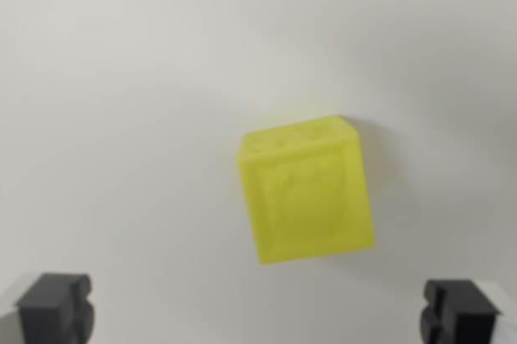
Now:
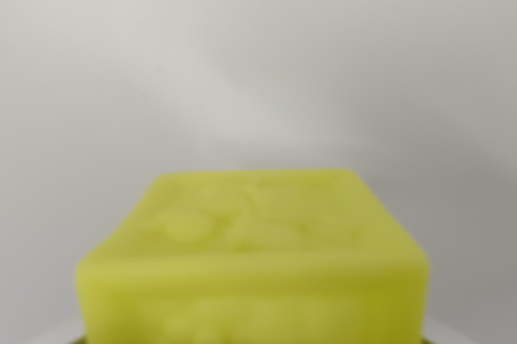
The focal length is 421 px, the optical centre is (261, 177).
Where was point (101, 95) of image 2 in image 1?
[182, 115]
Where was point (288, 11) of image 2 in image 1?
[295, 34]
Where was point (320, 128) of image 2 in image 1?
[332, 108]
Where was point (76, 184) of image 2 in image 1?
[174, 178]
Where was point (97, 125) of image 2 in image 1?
[182, 135]
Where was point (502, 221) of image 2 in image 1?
[476, 149]
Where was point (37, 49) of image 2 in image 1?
[137, 93]
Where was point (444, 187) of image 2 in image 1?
[427, 132]
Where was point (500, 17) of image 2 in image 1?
[442, 8]
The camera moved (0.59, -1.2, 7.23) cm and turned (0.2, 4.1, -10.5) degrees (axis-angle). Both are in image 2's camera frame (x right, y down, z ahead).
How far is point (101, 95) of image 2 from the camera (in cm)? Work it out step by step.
In image 1: (182, 115)
Lens distortion: small
With the camera's turn undone = (182, 115) rotated by (-0.2, -4.1, 10.5) degrees = (163, 99)
Disparity in x = 163 - 101 = 62 px
Pixels from centre = 163 - 261 = -98 px
Depth = (focal length * move right - pixels from centre * move ahead) / disparity = (421 * 0.59 - (-98) * 7.23) / 62 = (248.39 - (-708.54)) / 62 = 956.93 / 62 = 15.4 cm
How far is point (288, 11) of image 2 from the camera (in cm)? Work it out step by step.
In image 1: (295, 34)
Lens distortion: small
With the camera's turn undone = (295, 34) rotated by (-0.2, -4.1, 10.5) degrees = (290, 42)
Disparity in y = 42 - 11 = 31 px
Pixels from centre = 42 - 177 = -135 px
Depth = (focal length * move down - pixels from centre * move ahead) / disparity = (421 * (-1.2) - (-135) * 7.23) / 31 = (-505.2 - (-976.05)) / 31 = 470.85 / 31 = 15.2 cm
